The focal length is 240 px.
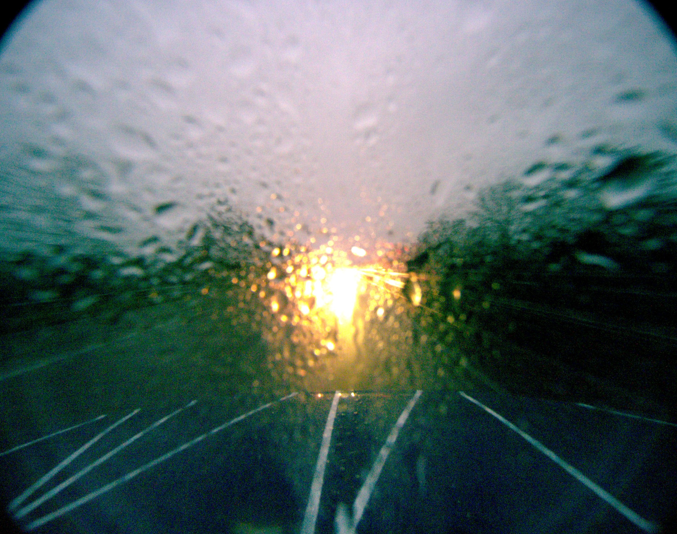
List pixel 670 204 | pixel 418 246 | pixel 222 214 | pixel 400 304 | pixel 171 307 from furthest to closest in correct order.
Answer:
pixel 418 246
pixel 222 214
pixel 670 204
pixel 171 307
pixel 400 304

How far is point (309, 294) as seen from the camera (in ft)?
50.7

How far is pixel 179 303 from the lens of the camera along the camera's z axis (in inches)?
516

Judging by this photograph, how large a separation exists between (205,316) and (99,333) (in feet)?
9.21

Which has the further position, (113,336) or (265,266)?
(265,266)

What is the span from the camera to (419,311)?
8.60m

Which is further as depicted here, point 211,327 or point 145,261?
point 145,261

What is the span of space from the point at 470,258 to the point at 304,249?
39.2 meters

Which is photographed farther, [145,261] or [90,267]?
[145,261]

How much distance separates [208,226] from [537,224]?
39.4 m

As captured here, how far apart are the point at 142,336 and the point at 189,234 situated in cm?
3109

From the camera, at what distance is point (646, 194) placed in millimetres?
17632

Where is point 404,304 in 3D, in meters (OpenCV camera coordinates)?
(2.89, 1.66, 10.42)

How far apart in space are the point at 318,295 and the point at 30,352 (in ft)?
35.9

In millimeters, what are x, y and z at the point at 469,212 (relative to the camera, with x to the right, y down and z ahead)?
(16818, -6991, 30859)

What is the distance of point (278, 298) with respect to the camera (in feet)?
45.3

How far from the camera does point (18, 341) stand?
20.8 ft

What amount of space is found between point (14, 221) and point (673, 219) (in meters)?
34.8

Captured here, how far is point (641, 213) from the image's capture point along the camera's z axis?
16344mm

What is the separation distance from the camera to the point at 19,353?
5394 millimetres

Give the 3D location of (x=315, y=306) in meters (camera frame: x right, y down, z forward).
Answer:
(-1.01, 1.74, 10.48)

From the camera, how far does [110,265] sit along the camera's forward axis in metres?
31.6

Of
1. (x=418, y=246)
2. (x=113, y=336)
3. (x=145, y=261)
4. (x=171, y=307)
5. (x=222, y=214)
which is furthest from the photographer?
(x=418, y=246)
